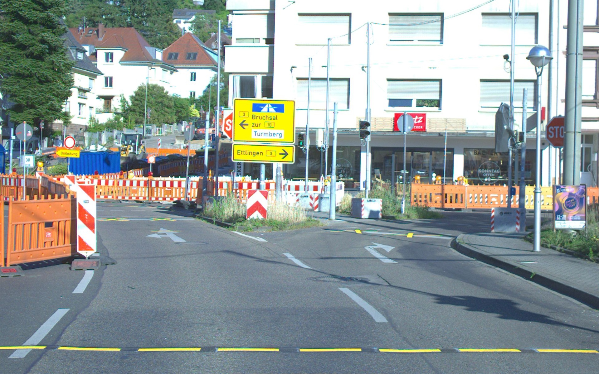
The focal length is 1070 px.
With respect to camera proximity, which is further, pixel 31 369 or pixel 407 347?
pixel 407 347

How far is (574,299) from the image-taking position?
1322 cm

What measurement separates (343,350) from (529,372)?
1.70 metres

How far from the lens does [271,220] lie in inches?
1061

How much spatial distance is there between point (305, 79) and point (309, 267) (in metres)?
33.4

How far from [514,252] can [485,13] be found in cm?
3043

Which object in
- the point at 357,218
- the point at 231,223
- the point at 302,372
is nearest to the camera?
the point at 302,372

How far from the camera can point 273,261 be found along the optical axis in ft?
59.4

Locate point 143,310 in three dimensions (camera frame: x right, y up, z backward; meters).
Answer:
(-1.66, -1.36, -11.51)

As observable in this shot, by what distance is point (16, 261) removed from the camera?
693 inches

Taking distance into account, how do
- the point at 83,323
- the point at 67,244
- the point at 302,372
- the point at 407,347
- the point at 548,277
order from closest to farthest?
the point at 302,372, the point at 407,347, the point at 83,323, the point at 548,277, the point at 67,244

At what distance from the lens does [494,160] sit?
164 ft

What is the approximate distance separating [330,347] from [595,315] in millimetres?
3888

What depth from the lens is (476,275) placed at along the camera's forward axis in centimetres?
1601

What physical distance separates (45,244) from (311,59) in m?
34.7

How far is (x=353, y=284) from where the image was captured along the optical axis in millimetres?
14539

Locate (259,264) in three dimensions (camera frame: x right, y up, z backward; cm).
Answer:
(-62, -132, -1748)

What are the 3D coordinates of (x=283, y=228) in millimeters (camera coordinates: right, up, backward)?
(-352, -1101, -26203)

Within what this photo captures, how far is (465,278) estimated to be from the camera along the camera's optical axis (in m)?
15.4

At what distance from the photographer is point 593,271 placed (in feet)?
52.1

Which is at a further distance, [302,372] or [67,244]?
[67,244]

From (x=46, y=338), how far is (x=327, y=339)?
251 centimetres

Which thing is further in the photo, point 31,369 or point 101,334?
point 101,334
